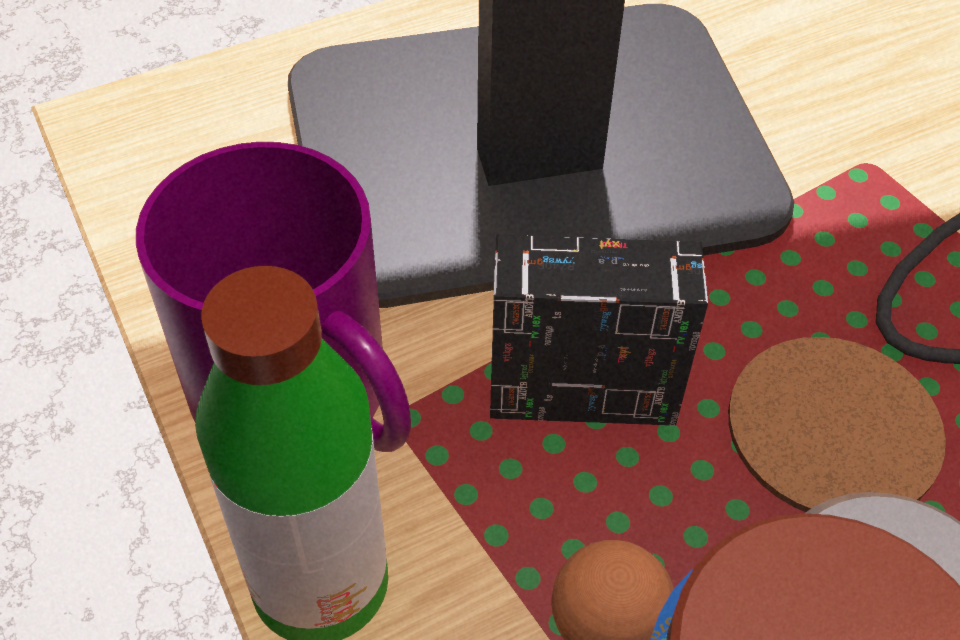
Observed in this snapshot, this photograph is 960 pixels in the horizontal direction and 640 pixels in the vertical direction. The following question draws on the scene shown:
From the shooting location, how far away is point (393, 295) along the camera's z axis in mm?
507

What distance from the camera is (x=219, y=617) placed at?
3.612 feet

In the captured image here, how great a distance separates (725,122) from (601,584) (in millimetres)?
270

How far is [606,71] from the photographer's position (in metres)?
0.506

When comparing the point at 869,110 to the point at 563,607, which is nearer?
the point at 563,607

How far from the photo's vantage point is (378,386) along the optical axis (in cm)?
40.1

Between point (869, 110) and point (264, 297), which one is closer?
point (264, 297)

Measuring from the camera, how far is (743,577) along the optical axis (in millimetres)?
286

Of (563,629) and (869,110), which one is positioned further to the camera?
(869,110)

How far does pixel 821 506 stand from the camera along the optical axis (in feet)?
1.378

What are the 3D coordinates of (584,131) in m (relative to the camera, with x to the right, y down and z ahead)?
(0.047, -0.085, 0.531)

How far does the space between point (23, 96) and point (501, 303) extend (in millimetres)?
1295

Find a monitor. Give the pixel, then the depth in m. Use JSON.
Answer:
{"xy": [539, 138], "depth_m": 0.528}

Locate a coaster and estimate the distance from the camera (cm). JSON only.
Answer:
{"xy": [834, 423], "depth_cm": 47.5}

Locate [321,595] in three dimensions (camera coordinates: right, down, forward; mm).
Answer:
(-52, 91, 390)

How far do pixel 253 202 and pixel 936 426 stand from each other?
286 millimetres

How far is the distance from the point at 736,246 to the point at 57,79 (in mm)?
1254

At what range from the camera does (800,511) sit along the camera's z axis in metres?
0.456

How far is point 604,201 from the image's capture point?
1.773 ft
